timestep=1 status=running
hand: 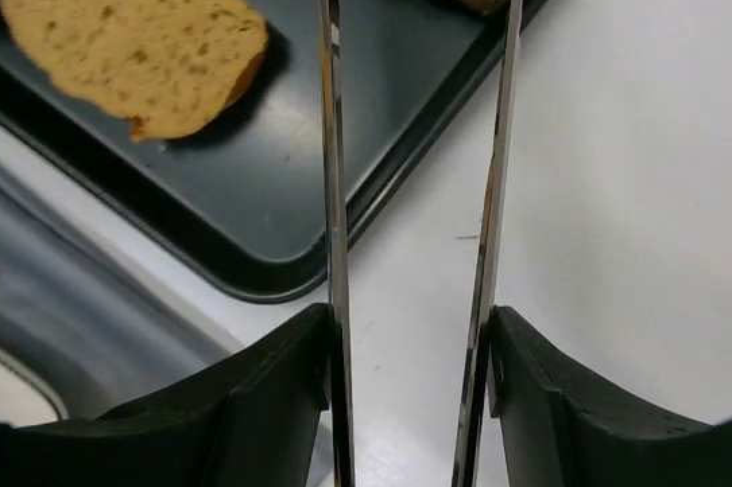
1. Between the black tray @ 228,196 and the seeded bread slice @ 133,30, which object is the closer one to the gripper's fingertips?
The black tray.
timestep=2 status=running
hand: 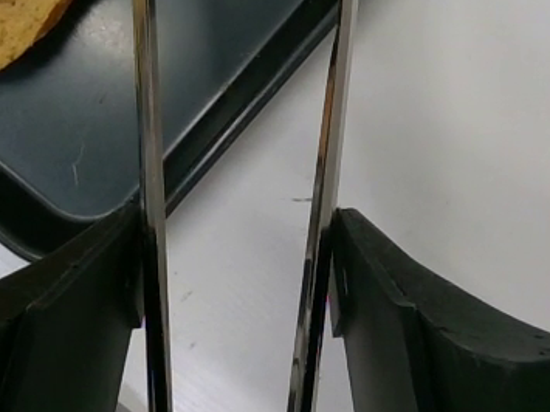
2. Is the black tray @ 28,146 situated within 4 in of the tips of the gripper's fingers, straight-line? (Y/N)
N.
